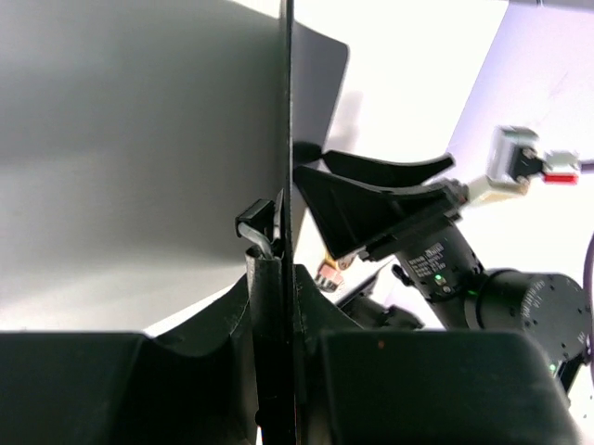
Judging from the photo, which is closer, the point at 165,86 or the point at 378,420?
the point at 378,420

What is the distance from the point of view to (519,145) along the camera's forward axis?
9.55 inches

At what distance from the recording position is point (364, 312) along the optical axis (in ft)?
2.27

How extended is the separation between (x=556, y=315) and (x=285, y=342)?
8.48 inches

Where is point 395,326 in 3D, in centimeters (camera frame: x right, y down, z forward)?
(18.4, 17.6, 64.6)

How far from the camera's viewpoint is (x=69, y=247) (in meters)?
0.19

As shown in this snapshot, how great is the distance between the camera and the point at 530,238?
787 millimetres

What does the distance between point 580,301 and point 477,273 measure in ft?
0.22

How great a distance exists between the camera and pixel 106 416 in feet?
0.10

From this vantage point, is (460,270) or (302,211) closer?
(460,270)

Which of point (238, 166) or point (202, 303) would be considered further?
point (202, 303)

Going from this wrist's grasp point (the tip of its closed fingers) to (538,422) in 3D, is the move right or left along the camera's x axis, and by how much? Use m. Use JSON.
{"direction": "right", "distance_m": 0.025}

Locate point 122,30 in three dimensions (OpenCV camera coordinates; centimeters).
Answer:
(-7.7, -8.9, 16.1)

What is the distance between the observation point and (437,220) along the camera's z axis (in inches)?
10.08

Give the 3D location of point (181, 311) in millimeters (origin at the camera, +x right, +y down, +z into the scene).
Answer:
(-89, 67, 291)

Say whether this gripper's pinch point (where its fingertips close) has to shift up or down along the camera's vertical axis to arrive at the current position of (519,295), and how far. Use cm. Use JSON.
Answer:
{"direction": "down", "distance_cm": 2.6}

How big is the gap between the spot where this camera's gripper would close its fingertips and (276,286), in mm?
55

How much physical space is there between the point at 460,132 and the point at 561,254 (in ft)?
1.11

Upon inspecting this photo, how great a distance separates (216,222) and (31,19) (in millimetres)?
164

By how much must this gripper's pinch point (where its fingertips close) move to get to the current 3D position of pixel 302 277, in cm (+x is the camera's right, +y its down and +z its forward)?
(0.9, 0.0, -2.7)

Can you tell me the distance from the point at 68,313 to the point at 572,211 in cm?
88.3

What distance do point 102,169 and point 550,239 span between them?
872 mm

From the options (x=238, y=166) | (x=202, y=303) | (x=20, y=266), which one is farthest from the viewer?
(x=202, y=303)

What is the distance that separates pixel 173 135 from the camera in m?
0.21

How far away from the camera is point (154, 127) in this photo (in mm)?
197

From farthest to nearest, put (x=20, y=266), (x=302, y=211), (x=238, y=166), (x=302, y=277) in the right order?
(x=302, y=211), (x=238, y=166), (x=20, y=266), (x=302, y=277)

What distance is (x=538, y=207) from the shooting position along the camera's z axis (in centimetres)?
76.6
